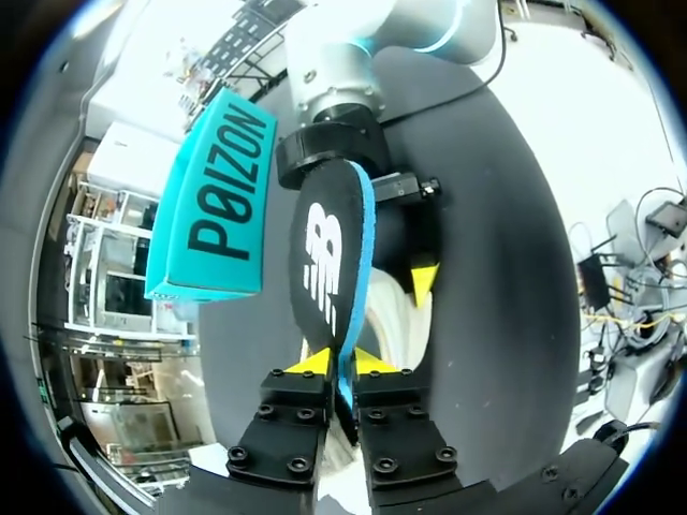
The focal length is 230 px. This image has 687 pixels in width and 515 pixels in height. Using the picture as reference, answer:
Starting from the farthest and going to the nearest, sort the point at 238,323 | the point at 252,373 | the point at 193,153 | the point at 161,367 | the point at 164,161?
the point at 161,367 → the point at 164,161 → the point at 238,323 → the point at 252,373 → the point at 193,153

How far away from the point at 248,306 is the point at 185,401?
3909 millimetres

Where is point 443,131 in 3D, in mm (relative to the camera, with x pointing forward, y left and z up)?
(217, -119, 157)

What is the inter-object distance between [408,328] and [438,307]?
0.05 m

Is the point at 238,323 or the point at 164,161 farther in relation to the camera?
the point at 164,161

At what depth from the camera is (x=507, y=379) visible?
0.478 ft

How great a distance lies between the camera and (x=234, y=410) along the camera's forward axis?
35.7 centimetres

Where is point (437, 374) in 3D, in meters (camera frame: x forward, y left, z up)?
(0.184, -0.089, -0.106)

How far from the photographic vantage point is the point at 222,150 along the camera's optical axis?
0.31m

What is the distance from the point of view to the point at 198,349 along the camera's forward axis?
82.16 inches

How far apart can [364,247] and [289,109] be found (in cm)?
48.8

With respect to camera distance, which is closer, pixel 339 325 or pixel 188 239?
pixel 339 325

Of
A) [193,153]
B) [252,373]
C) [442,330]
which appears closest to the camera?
[442,330]

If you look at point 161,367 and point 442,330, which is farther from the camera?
point 161,367

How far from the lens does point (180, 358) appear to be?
8.529 ft

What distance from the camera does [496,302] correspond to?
0.17m

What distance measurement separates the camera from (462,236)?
0.641 ft

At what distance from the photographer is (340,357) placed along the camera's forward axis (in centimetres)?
10.2

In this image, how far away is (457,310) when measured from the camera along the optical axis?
187 mm

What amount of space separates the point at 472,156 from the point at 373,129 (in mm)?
118

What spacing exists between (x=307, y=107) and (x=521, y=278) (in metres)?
0.25

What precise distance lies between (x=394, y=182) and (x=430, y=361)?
164mm

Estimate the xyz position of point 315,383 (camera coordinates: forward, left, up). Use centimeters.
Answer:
(7.8, 1.1, -4.6)
